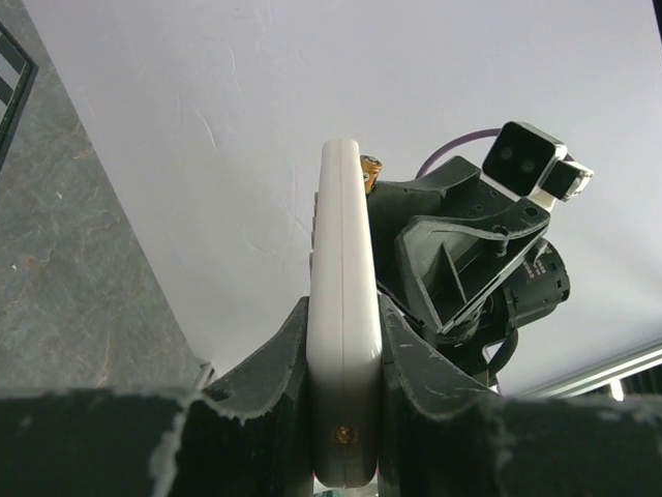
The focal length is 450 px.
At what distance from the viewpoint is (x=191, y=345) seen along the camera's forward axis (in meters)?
0.768

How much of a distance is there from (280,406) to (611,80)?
0.876m

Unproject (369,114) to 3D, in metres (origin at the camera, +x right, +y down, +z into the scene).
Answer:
(0.064, -0.220, 0.733)

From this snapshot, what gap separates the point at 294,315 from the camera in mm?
122

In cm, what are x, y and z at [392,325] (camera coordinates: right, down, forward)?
(1.6, 1.9, 11.2)

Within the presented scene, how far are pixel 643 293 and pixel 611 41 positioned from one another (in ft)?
1.498

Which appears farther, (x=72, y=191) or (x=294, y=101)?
(x=294, y=101)

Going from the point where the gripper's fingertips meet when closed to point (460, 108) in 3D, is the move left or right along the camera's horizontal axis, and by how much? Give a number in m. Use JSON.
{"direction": "right", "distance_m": 0.211}

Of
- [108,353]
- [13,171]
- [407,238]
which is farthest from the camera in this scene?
[108,353]

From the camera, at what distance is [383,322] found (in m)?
0.115

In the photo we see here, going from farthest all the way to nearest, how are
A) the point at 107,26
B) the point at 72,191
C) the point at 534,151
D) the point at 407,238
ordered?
1. the point at 107,26
2. the point at 72,191
3. the point at 534,151
4. the point at 407,238

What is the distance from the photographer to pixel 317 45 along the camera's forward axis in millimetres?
710

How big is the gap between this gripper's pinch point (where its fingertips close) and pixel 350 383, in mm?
55

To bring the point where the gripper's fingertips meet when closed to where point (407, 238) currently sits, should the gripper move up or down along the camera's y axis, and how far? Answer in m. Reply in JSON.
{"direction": "up", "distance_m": 0.023}

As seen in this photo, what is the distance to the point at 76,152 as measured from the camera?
0.631 metres

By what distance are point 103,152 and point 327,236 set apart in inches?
27.37

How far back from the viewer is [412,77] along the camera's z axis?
723mm

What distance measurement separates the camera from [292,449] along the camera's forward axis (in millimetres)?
86

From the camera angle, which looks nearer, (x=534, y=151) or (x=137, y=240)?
(x=534, y=151)

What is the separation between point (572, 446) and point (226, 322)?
788mm

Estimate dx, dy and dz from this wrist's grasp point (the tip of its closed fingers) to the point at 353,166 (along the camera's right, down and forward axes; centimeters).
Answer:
(0.4, -5.0, 2.2)

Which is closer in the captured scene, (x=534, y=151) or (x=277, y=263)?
(x=534, y=151)

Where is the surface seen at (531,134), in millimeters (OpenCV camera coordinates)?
(136, -78, 297)

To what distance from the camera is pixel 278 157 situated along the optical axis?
74.0cm

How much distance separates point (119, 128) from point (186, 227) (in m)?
0.183

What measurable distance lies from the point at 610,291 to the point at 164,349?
78.4 centimetres

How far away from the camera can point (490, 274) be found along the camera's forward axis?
0.255 meters
